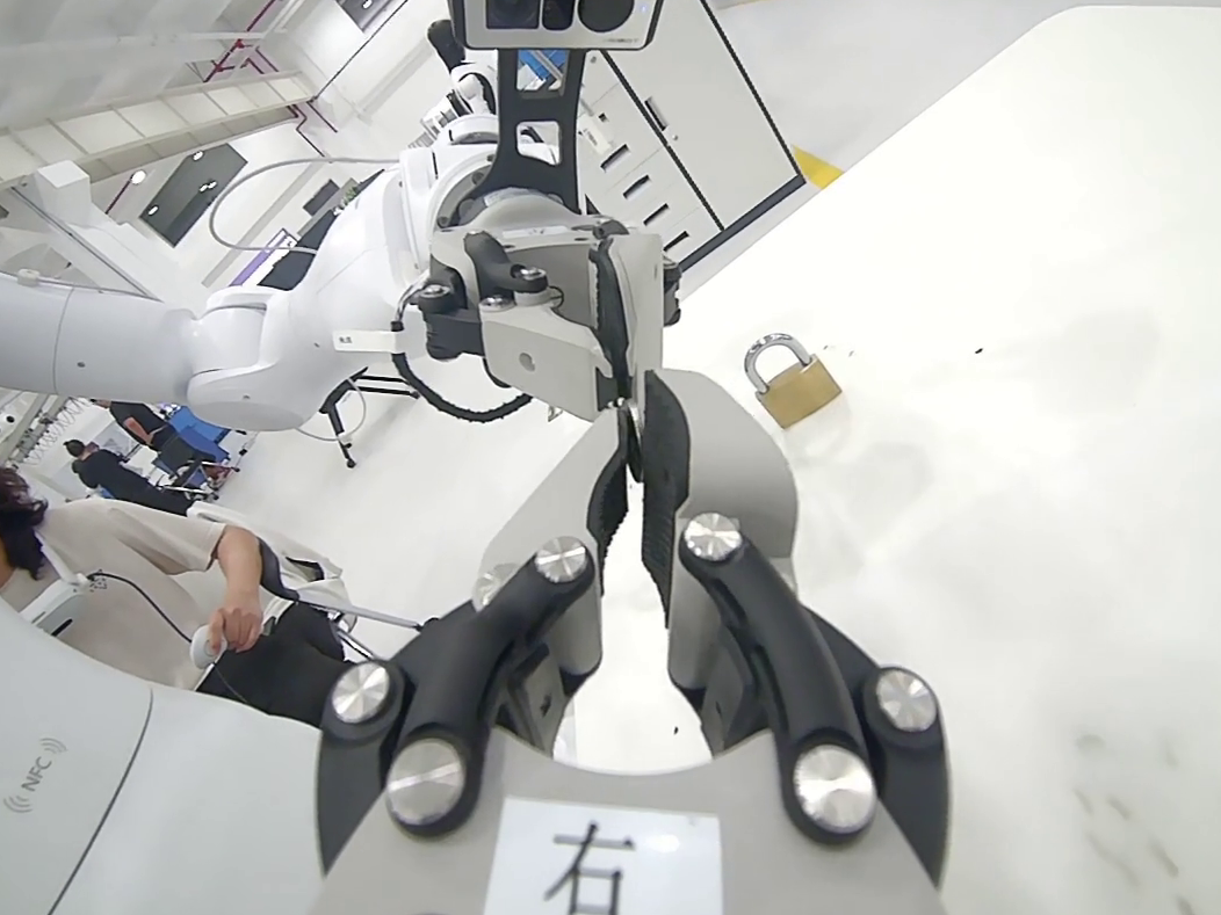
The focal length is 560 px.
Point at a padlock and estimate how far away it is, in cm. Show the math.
Position in the image: (803, 390)
Edge pixels: (757, 397), (815, 357)
Span in the image = sqrt((815 - 757)**2 + (397 - 357)**2) = 70 px
Actual span ~ 4.2 cm
Distance from the camera = focal length * actual span / span in the image = 560 * 4.2 / 70 = 33.6 cm
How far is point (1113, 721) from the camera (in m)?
0.169
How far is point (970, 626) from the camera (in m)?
0.216
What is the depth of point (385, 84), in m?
5.537
